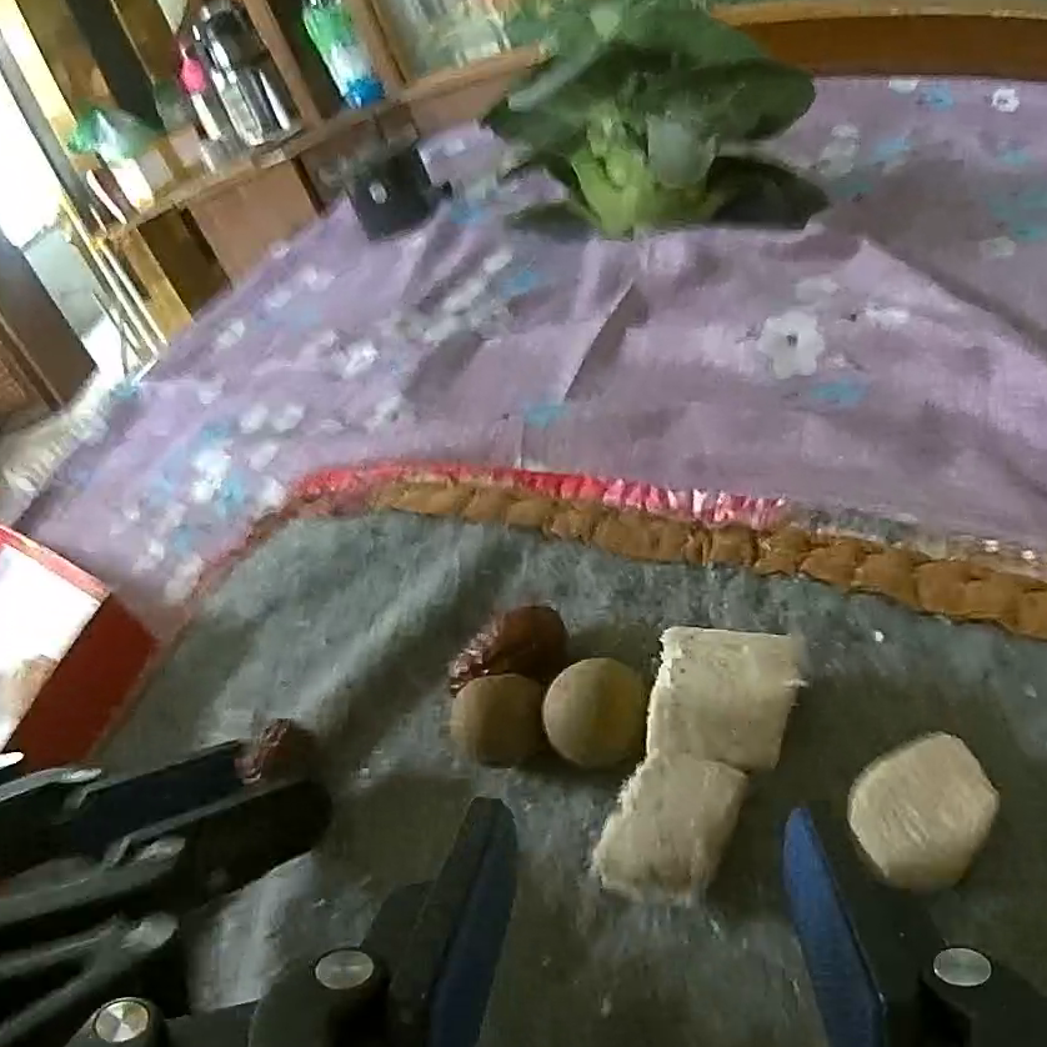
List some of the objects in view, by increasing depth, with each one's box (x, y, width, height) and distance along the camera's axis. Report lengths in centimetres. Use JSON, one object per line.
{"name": "beige cube", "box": [848, 733, 150, 158], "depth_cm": 13.0}
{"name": "beige cube", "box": [592, 753, 155, 148], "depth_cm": 13.1}
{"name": "beige cube", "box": [646, 627, 157, 144], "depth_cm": 14.2}
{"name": "round brown ball", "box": [542, 658, 105, 112], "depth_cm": 15.5}
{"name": "round brown ball", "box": [450, 673, 93, 93], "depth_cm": 16.5}
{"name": "green leafy vegetable", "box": [484, 1, 342, 236], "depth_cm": 28.4}
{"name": "small black box", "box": [347, 144, 94, 96], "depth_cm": 43.8}

